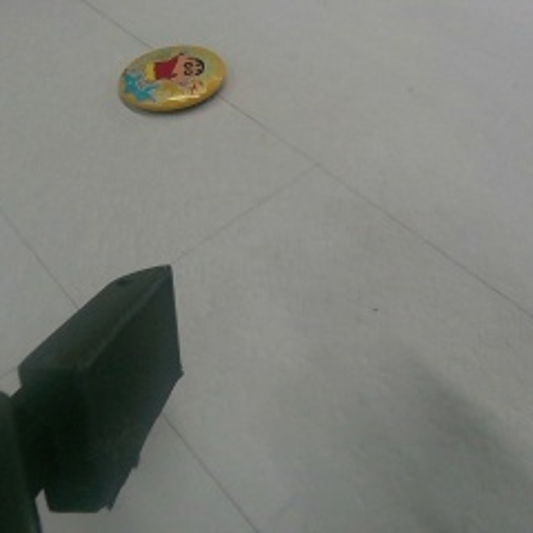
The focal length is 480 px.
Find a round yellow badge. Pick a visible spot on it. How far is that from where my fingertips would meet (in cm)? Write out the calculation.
Where the fingertips would meet: at (357, 294), depth ~ 11.2 cm
Round yellow badge: at (174, 76), depth ~ 19.6 cm
Ahead = object depth - fingertip depth = 19.6 - 11.2 = 8.4 cm
Right of the fingertips ~ -6.8 cm
Down from the fingertips ~ -8.4 cm
Distance = sqrt(ahead**2 + right**2 + down**2) = sqrt(8.4**2 + (-6.8)**2 + (-8.4)**2) = 13.7 cm
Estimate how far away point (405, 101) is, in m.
0.201
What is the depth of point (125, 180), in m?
0.172
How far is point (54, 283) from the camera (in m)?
0.146
